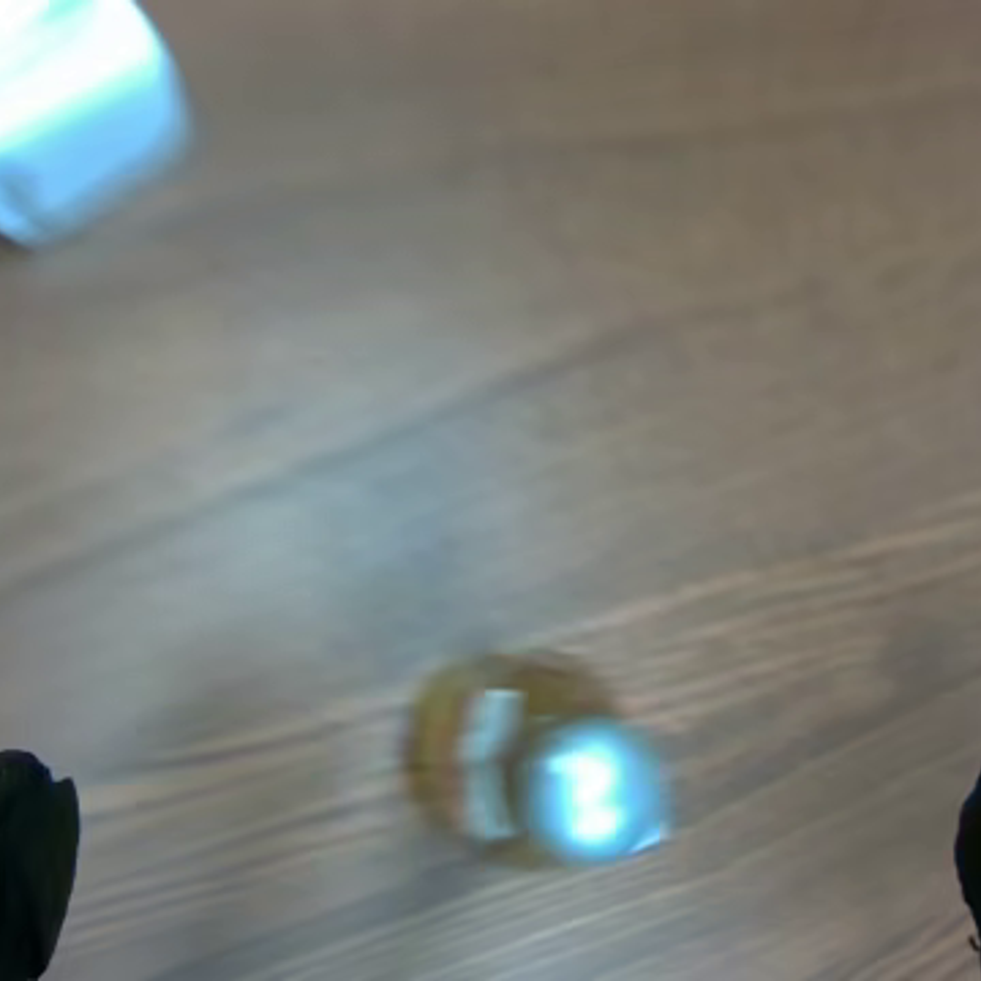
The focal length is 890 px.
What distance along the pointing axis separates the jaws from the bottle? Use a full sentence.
The bottle lies ahead of the gripper tips, along the gripper axis, by 8.0 centimeters.
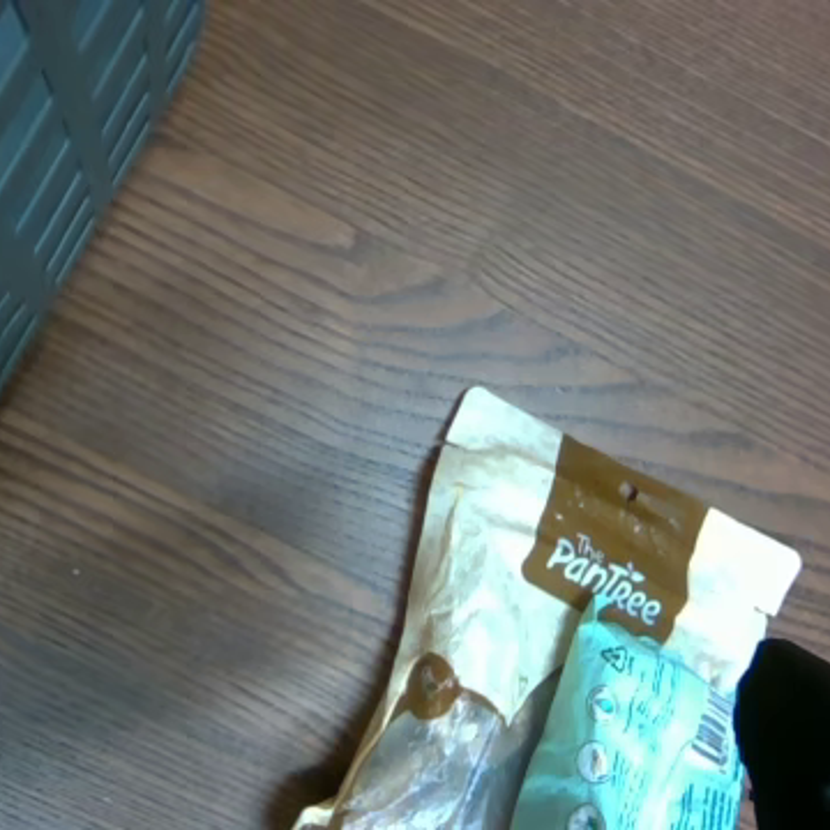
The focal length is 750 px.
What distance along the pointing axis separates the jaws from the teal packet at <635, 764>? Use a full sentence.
The teal packet at <635, 764> lies ahead of the gripper tips, along the gripper axis, by 10.3 centimeters.
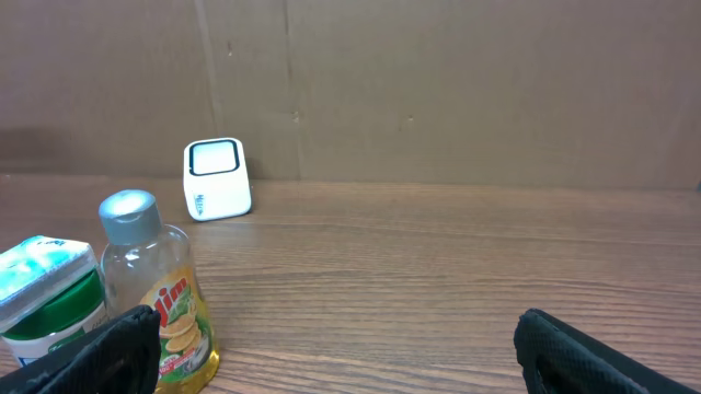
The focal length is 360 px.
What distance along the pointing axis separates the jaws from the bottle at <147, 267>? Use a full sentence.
The bottle at <147, 267> lies ahead of the gripper tips, along the gripper axis, by 11.4 centimeters.
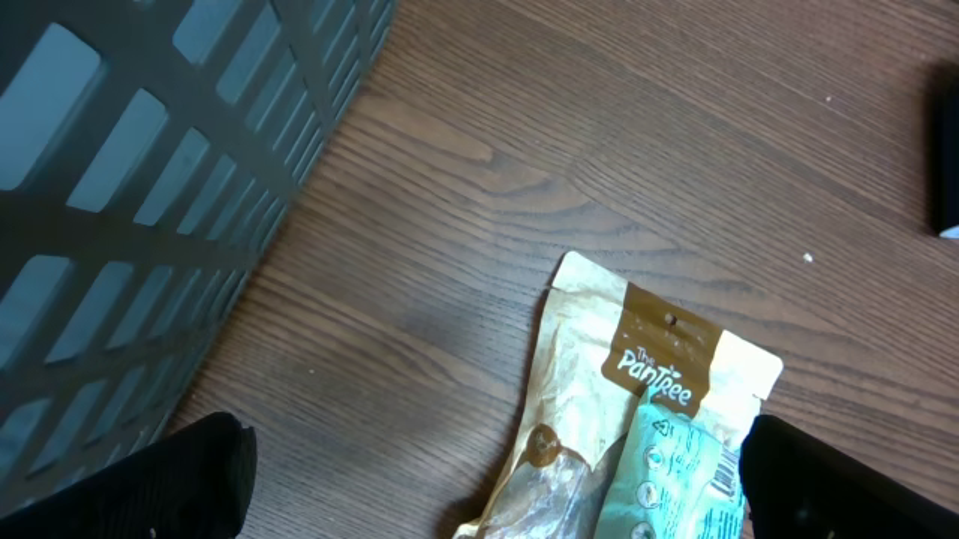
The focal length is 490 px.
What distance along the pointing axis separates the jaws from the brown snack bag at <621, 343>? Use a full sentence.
The brown snack bag lies ahead of the gripper tips, along the gripper axis, by 16.3 centimeters.
